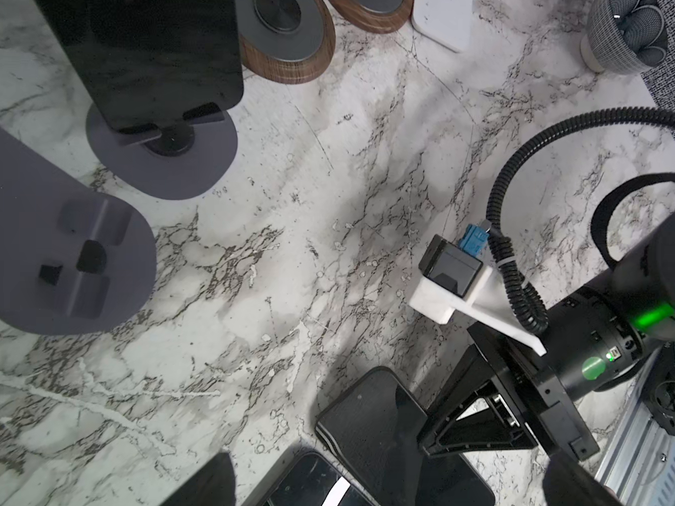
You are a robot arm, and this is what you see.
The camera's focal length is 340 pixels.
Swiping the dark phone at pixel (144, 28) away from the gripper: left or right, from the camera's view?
left
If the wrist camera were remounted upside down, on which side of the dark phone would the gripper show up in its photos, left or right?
left
